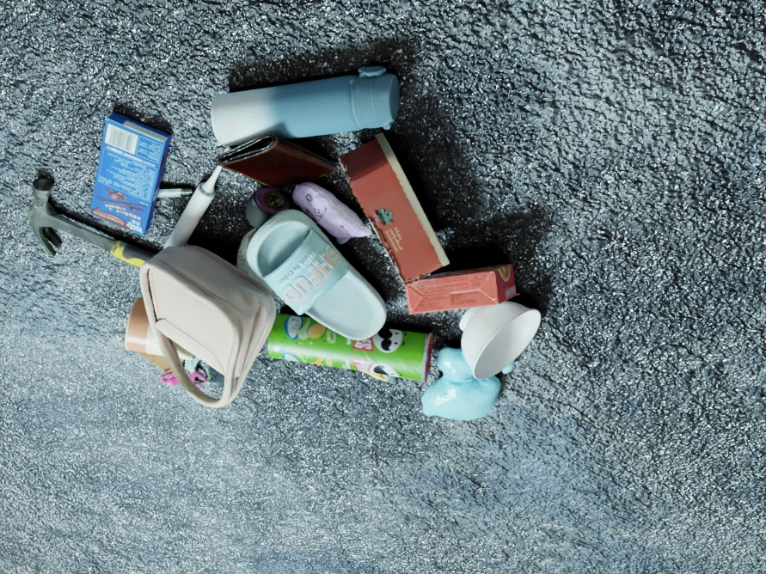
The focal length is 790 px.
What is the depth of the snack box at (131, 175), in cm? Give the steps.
Edge pixels: (141, 123), (115, 225)
Physical size across the line of sight: about 14.3 cm
Apparent size = sqrt((141 - 115)^2 + (225 - 123)^2) = 105 px
Distance from the camera = focal length * physical size / apparent size = 790 * 14.3 / 105 = 107.6 cm
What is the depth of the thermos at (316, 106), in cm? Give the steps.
Edge pixels: (210, 116), (399, 96)
Physical size across the line of sight: about 22.0 cm
Apparent size = sqrt((399 - 210)^2 + (116 - 96)^2) = 190 px
Distance from the camera = focal length * physical size / apparent size = 790 * 22.0 / 190 = 91.5 cm
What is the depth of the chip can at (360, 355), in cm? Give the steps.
Edge pixels: (267, 338), (432, 360)
Physical size across the line of sight: about 24.1 cm
Apparent size = sqrt((432 - 267)^2 + (360 - 338)^2) = 166 px
Distance from the camera = focal length * physical size / apparent size = 790 * 24.1 / 166 = 114.7 cm
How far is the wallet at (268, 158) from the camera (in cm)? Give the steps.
Edge pixels: (216, 159), (335, 166)
Physical size across the line of sight: about 14.6 cm
Apparent size = sqrt((335 - 216)^2 + (166 - 159)^2) = 119 px
Distance from the camera = focal length * physical size / apparent size = 790 * 14.6 / 119 = 96.9 cm
